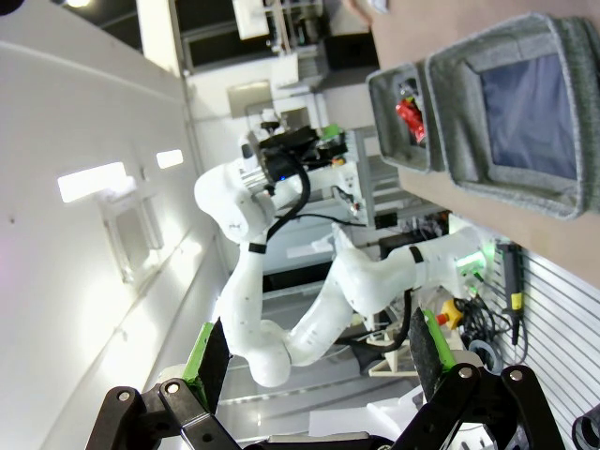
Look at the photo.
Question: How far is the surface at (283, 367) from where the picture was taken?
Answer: 0.8 m

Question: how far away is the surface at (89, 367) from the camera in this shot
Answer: 1.7 m

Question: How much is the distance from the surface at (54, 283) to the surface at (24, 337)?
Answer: 0.4 m

